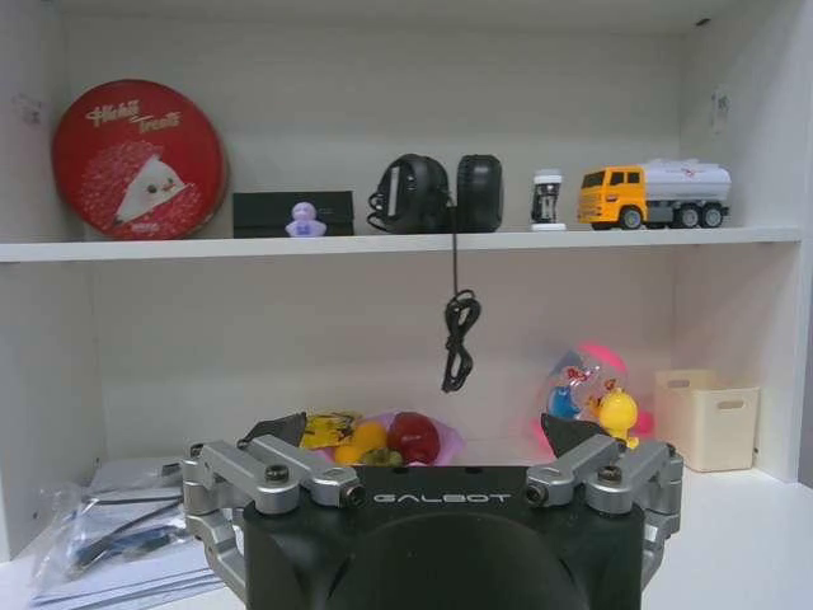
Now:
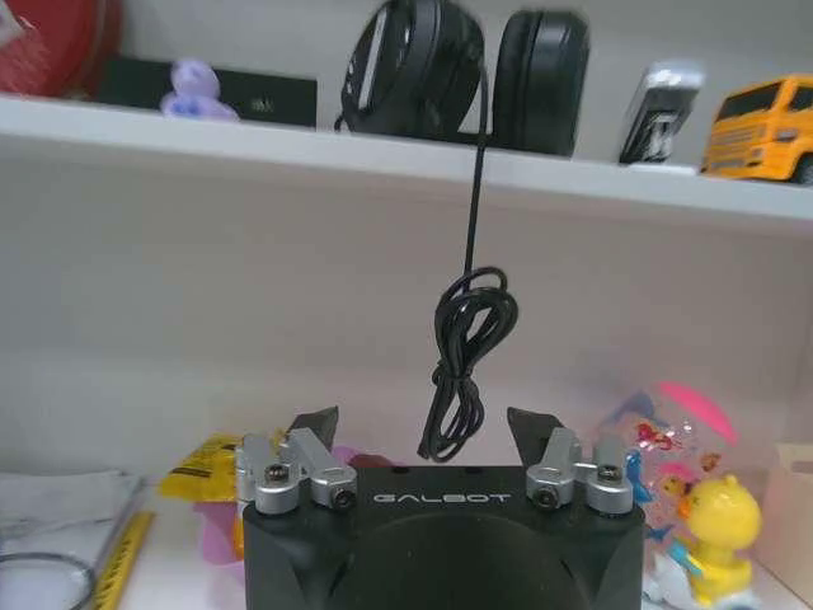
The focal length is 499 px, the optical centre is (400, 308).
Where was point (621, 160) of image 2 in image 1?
[531, 218]
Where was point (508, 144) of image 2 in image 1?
[467, 227]
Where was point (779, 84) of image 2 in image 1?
[603, 172]
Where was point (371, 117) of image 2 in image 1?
[396, 222]
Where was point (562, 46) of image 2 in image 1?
[488, 174]
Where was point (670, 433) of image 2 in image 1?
[587, 373]
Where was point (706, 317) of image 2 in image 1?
[608, 299]
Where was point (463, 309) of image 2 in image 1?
[456, 309]
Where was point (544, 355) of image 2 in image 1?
[508, 337]
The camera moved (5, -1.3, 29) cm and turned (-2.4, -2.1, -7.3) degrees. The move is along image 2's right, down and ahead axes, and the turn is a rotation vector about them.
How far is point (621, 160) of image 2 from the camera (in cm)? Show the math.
In image 1: (531, 218)
Lens distortion: small
Corrected for the turn = (531, 218) rotated by (2.4, 2.1, 7.3) degrees = (564, 214)
Shift in x = 564 − 621 = -57 px
Pixels from centre = 564 − 400 = 164 px
Depth = (focal length × move right − pixels from centre × move ahead) ÷ shift = (499 × 5 − 164 × 29) ÷ (-57) = (2495 − 4756) ÷ (-57) = -2261 ÷ (-57) = 39.7 cm
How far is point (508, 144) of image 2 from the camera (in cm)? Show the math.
In image 1: (467, 227)
Lens distortion: small
Corrected for the turn = (467, 227) rotated by (2.4, 2.1, 7.3) degrees = (497, 215)
Shift in y = 215 − 144 = 71 px
Pixels from centre = 215 − 308 = -93 px
Depth = (focal length × move down − pixels from centre × move ahead) ÷ shift = (499 × (-1.3) − (-93) × 29) ÷ 71 = (-648.7 − (-2697)) ÷ 71 = 2048.3 ÷ 71 = 28.8 cm
